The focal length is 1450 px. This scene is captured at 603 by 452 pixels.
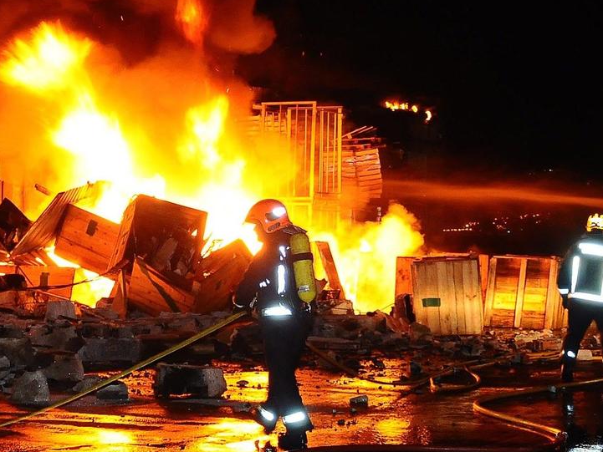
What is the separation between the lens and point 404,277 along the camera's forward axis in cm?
2253

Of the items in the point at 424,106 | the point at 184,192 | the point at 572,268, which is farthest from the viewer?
the point at 424,106

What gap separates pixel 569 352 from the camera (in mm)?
14481

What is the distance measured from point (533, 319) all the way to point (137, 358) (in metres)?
8.13

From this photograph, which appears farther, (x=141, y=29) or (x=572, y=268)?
(x=141, y=29)

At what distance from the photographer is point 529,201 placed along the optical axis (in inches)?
2037

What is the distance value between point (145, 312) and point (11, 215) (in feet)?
10.1

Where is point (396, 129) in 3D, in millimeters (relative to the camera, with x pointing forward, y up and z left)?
(46907, 3122, -3018)

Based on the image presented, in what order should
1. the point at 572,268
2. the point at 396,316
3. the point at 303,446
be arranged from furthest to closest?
the point at 396,316 > the point at 572,268 > the point at 303,446

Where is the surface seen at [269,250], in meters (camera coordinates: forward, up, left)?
(9.90, -0.16, 0.22)

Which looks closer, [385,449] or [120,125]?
[385,449]

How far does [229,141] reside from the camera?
31.2 m

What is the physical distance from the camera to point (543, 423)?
1150cm

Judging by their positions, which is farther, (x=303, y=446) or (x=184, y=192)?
(x=184, y=192)

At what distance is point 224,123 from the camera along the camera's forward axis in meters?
31.6

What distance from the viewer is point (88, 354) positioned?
15.5 metres

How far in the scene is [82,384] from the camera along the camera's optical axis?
43.0 feet

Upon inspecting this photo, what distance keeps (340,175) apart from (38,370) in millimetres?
18979

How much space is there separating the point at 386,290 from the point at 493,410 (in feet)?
54.6

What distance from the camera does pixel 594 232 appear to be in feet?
47.6

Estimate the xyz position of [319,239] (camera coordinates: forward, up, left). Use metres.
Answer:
(27.14, -0.25, -0.32)

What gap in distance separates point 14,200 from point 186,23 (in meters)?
7.63

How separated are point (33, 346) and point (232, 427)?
16.2ft
